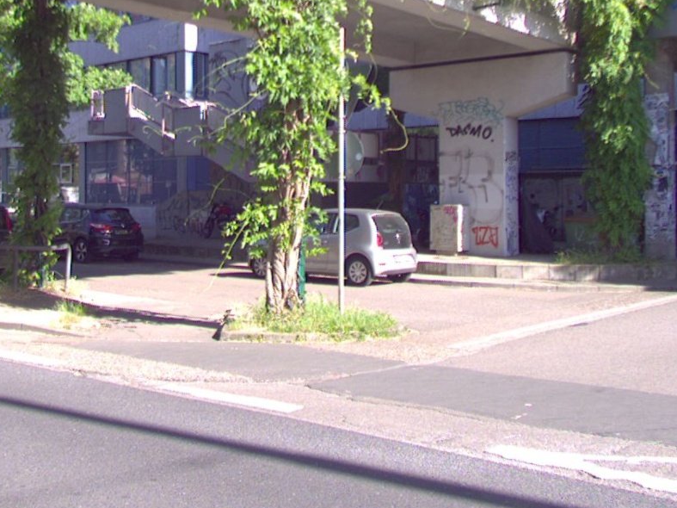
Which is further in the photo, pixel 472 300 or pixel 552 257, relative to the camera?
pixel 552 257

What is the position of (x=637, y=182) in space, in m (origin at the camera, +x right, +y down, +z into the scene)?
(5.99, -1.45, 18.45)

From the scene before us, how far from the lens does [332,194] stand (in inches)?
426

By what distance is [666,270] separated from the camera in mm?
18595

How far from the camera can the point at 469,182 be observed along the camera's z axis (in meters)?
20.0

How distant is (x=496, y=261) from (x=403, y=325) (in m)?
8.45

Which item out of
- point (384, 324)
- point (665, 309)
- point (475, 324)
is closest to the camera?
point (384, 324)

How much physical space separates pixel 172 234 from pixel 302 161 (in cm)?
1874

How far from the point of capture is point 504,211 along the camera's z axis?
19583 mm

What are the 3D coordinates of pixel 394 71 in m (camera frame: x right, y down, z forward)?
(1.32, -4.28, 20.92)

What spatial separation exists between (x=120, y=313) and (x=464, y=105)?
10.6 metres

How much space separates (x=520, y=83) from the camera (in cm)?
1916

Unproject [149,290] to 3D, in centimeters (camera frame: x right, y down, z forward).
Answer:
(-355, 67, 1581)

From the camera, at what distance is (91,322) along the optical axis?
11.3 m

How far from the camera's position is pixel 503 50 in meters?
19.3

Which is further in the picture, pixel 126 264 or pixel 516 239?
pixel 126 264

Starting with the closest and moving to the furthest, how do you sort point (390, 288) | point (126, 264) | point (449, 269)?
point (390, 288)
point (449, 269)
point (126, 264)

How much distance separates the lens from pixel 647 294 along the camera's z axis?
1659cm

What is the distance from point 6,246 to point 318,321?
558 centimetres

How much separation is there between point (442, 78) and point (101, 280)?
8985 millimetres

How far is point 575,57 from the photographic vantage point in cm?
1897

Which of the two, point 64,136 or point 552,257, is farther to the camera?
point 552,257

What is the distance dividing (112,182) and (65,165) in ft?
94.7
